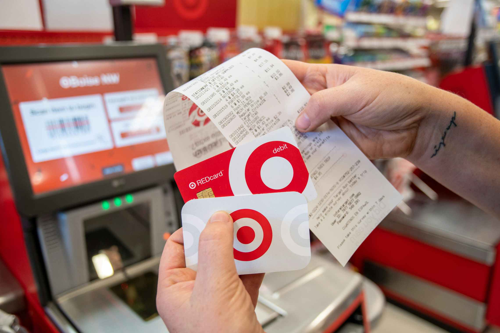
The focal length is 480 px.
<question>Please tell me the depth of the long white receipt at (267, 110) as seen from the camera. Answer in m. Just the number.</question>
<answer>0.327</answer>
